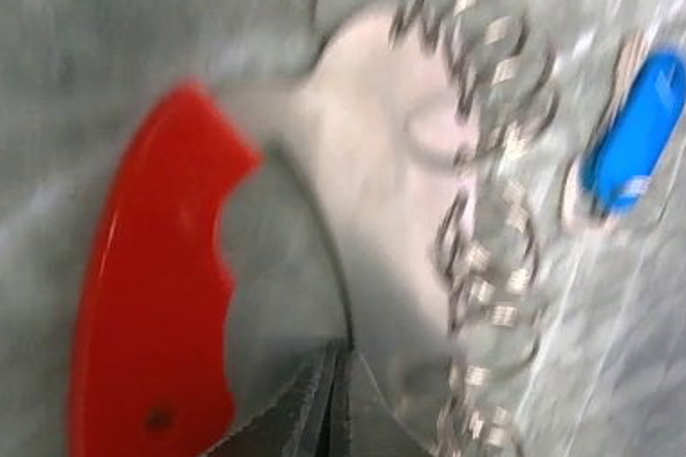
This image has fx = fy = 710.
I'm curious how long the tiny blue-headed key is. -> I'd say 4.9 centimeters.
Need the closer of the tiny blue-headed key and the red curved clip to the camera. -> I'd say the red curved clip.
